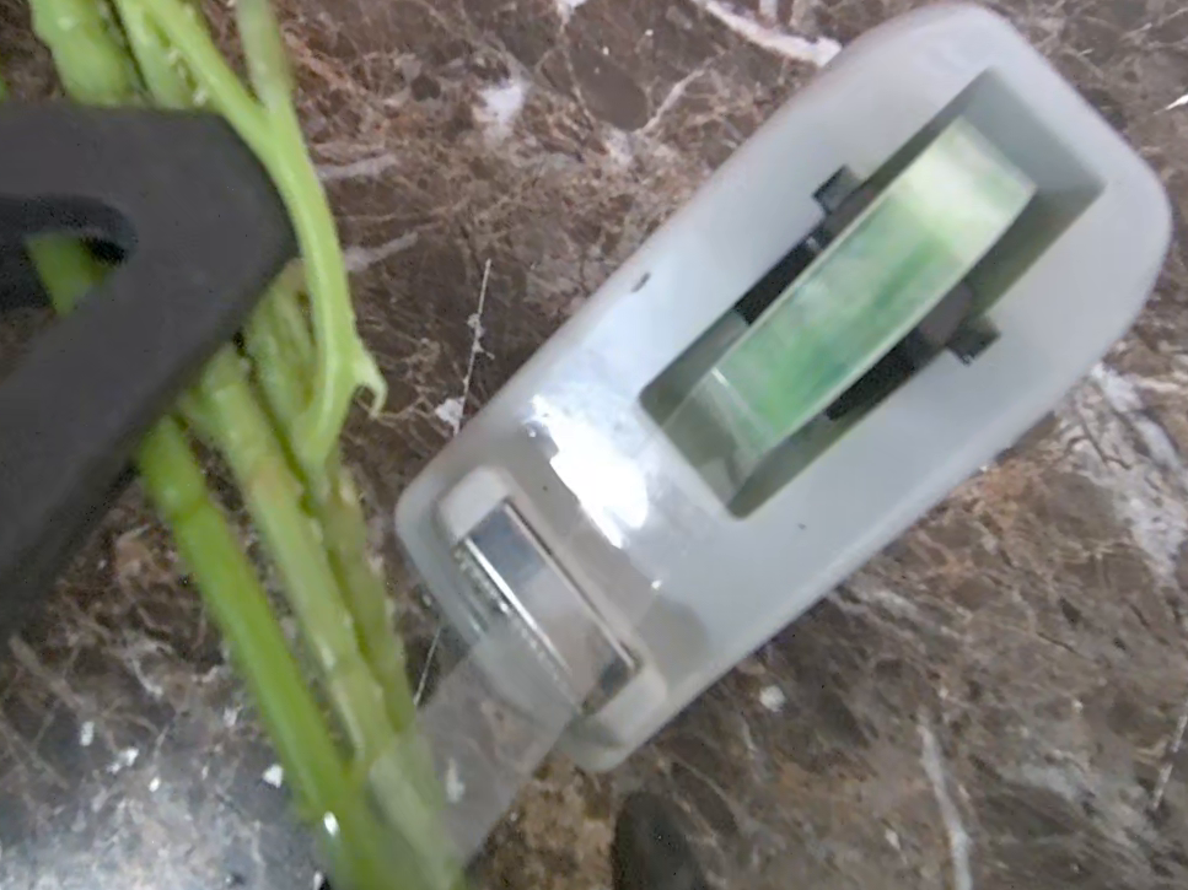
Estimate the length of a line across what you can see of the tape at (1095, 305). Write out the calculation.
True span ≈ 5.1 cm
Edge pixels: (594, 294), (856, 570)
Span in the image = √((856 − 594)² + (570 − 294)²) = 381 px
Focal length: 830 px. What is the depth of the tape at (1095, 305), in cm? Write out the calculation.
Distance = focal length × true span ÷ span in the image = 830 × 5.1 ÷ 381 = 11.1 cm
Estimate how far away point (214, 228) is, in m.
0.077
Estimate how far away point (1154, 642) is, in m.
0.152
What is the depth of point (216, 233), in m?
0.077
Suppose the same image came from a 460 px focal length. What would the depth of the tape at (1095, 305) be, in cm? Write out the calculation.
Distance = focal length × true span ÷ span in the image = 460 × 5.1 ÷ 381 = 6.2 cm
